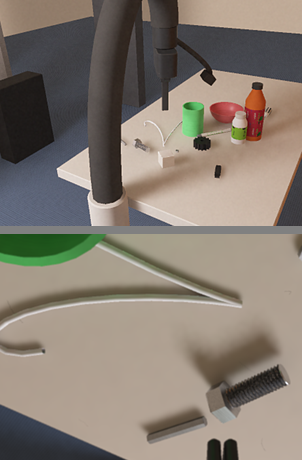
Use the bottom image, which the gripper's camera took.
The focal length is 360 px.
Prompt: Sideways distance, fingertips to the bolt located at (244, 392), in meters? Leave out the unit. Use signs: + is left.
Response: -0.023

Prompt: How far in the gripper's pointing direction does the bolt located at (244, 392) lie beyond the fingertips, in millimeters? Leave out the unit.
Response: 94

